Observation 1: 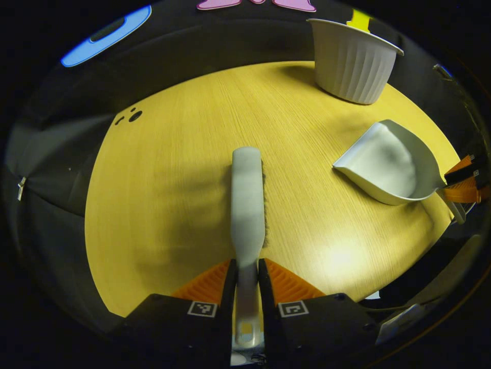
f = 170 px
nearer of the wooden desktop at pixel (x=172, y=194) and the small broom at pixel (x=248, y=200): small broom
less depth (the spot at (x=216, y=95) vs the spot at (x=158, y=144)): spot at (x=158, y=144)
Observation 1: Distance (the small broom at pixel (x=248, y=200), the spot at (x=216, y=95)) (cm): 36
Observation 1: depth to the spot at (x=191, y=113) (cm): 35
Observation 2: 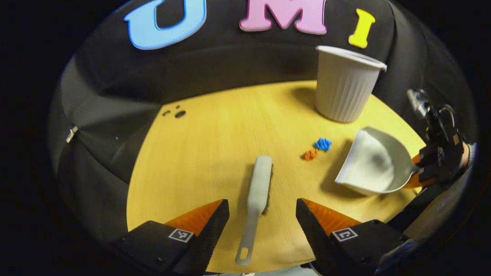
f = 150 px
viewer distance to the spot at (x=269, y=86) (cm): 74
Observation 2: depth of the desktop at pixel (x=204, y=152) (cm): 43
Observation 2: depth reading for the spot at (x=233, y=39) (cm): 47
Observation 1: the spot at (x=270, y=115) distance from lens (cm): 30
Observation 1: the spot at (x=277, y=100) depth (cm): 33
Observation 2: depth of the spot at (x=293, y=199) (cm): 28
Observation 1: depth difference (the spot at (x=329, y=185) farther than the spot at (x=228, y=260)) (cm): 7
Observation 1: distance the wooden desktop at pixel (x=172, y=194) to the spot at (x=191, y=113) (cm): 24
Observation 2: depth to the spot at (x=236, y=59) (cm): 56
